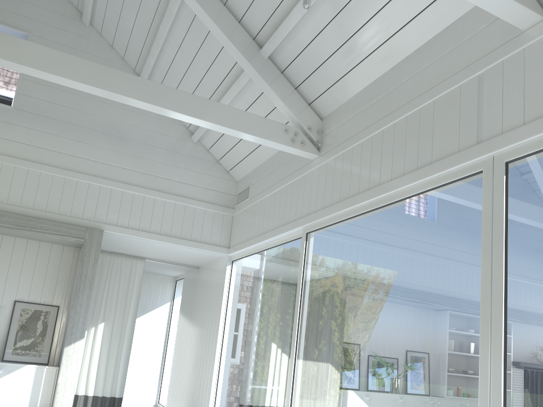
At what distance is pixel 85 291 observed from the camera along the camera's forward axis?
5.57 m

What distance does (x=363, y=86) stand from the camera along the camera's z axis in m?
4.25

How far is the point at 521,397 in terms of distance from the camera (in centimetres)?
226

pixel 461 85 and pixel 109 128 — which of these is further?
pixel 109 128

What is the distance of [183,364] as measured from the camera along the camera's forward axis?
735cm

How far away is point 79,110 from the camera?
6130 mm

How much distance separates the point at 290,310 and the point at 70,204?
3.02m

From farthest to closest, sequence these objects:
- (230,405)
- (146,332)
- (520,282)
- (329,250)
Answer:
(146,332)
(230,405)
(329,250)
(520,282)

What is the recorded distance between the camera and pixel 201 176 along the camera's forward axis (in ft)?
21.7

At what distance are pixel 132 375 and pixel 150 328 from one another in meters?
0.90

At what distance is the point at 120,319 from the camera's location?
6955 millimetres

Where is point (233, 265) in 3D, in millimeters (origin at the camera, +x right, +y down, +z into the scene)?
(-515, 840, 6472)

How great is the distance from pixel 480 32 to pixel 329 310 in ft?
7.48

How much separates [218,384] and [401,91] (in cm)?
423

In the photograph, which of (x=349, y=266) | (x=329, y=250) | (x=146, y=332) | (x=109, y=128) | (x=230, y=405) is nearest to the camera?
(x=349, y=266)

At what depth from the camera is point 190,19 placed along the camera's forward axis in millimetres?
5136

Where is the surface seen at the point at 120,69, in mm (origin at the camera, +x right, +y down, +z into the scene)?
(-1969, -1727, 6487)

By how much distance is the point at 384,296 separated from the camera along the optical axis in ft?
11.1

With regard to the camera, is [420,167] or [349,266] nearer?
[420,167]

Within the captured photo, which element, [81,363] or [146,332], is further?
[146,332]

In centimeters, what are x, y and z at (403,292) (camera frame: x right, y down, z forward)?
(89, 60, 321)

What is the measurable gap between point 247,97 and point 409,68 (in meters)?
2.11

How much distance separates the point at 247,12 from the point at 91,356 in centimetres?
505
